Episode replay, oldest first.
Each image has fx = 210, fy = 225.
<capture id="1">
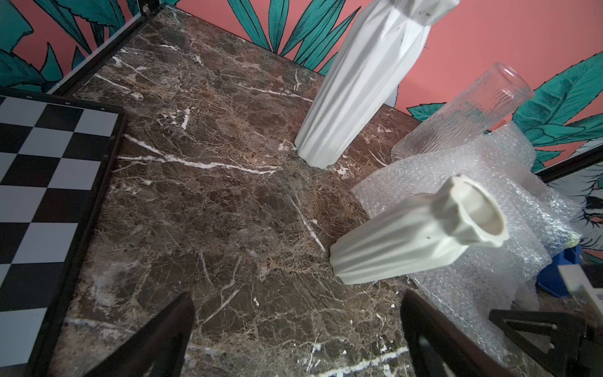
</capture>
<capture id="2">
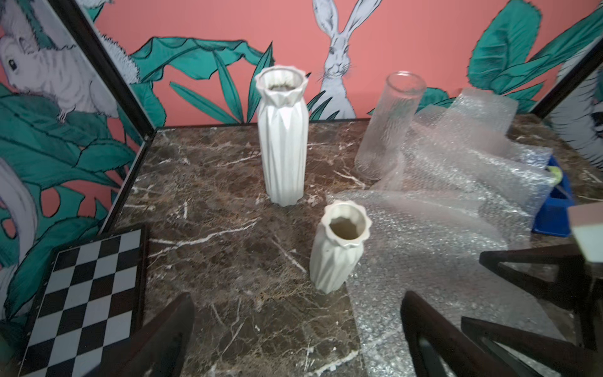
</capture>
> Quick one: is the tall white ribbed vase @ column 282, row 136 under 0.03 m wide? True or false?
False.
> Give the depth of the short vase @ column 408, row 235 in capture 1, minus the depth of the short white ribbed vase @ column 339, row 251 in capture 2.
-0.055 m.
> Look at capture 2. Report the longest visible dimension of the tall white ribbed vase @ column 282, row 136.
0.239 m.
